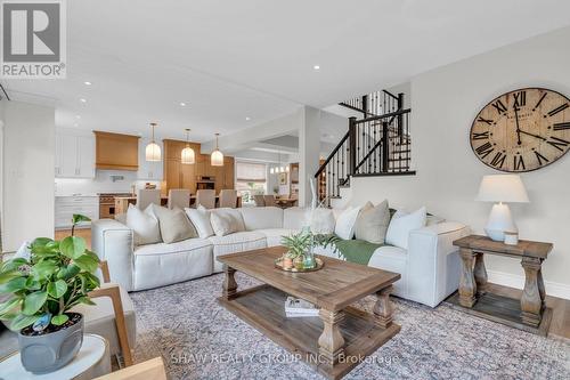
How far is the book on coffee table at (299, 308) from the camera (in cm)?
212.1
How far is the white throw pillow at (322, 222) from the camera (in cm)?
222.1
